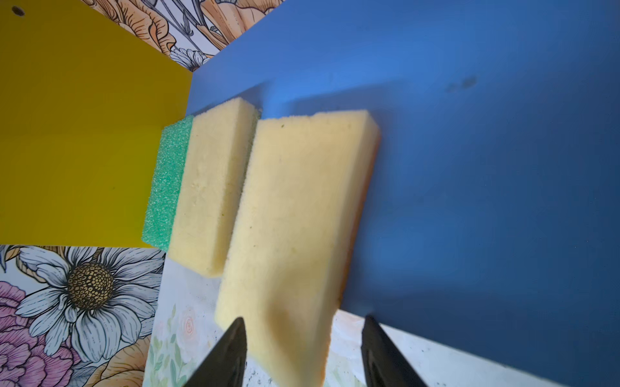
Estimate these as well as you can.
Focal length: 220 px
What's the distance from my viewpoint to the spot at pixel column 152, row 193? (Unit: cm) about 22.4 centimetres
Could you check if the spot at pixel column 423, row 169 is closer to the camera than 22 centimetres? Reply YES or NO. YES
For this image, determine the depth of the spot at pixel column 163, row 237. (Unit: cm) about 19.2 centimetres
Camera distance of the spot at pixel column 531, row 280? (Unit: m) about 0.066 metres
